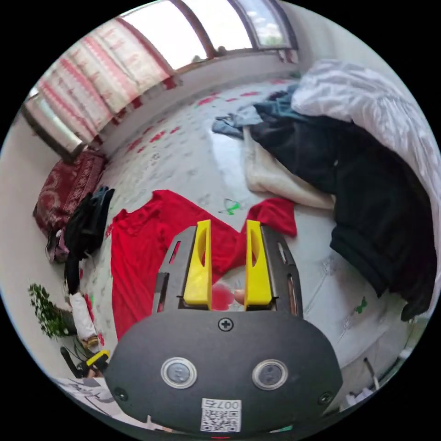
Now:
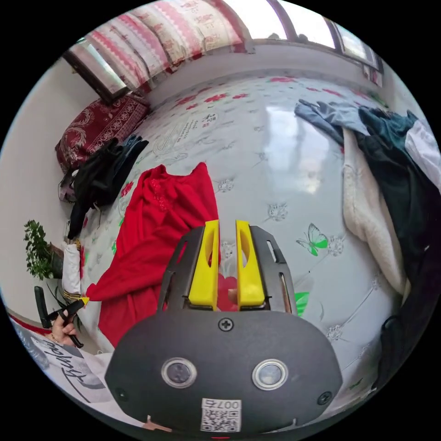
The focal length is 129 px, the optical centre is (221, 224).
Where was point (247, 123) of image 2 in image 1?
[181, 153]
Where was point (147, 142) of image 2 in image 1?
[113, 189]
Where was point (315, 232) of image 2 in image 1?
[232, 203]
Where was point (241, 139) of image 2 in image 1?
[178, 166]
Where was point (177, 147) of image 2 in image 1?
[138, 186]
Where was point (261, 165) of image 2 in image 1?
[192, 179]
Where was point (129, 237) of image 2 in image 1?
[122, 259]
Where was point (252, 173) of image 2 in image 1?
[188, 186]
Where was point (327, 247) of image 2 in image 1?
[242, 208]
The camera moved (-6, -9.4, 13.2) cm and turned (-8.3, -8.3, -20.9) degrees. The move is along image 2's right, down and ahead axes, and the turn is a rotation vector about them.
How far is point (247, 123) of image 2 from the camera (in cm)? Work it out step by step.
In image 1: (181, 153)
Lens distortion: too large to triangulate
Depth by eye ≈ 35.8 cm
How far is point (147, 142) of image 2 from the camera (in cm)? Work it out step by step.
In image 1: (113, 189)
Lens distortion: too large to triangulate
Depth by eye ≈ 57.6 cm
